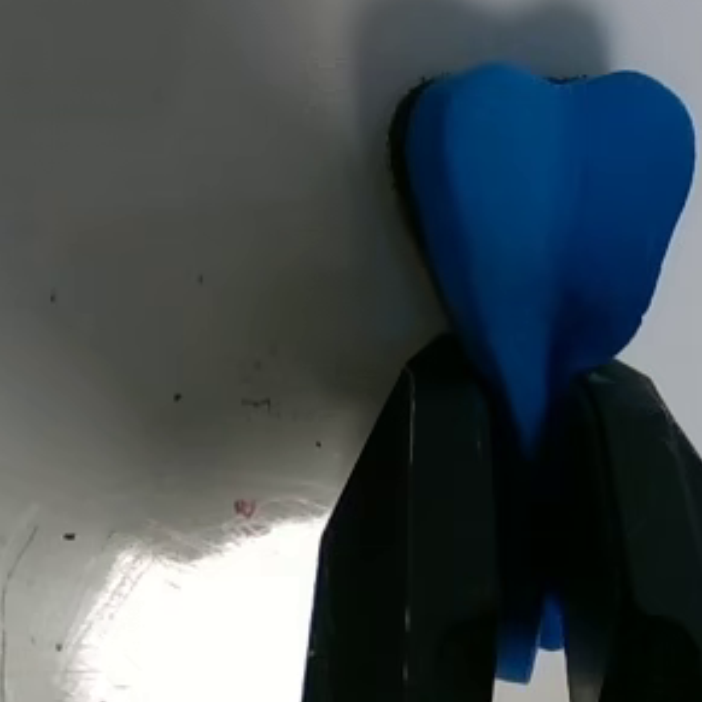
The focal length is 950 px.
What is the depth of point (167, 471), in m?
0.124
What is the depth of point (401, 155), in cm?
12.4
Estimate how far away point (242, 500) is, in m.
0.131
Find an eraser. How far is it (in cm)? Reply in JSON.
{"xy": [543, 225], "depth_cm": 10.9}
